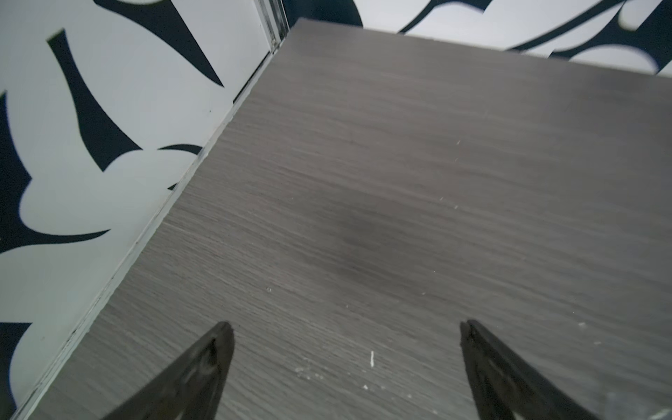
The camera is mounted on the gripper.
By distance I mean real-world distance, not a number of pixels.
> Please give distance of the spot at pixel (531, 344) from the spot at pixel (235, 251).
10.1 inches.
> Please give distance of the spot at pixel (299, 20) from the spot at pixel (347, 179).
12.0 inches.
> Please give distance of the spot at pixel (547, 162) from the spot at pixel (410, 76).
7.3 inches.
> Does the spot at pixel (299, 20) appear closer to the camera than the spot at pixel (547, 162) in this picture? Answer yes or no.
No.
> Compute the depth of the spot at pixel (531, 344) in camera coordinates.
6.9 inches.
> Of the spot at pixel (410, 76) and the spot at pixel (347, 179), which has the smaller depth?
The spot at pixel (347, 179).
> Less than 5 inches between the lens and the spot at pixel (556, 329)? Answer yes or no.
No.
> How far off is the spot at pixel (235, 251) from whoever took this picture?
9.0 inches.
